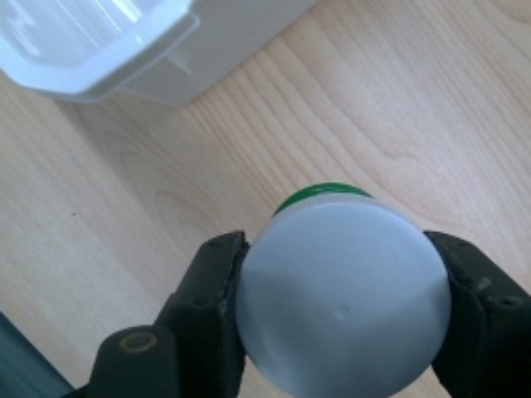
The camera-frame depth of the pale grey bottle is 8.0 cm.
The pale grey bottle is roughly 3.9 cm across.
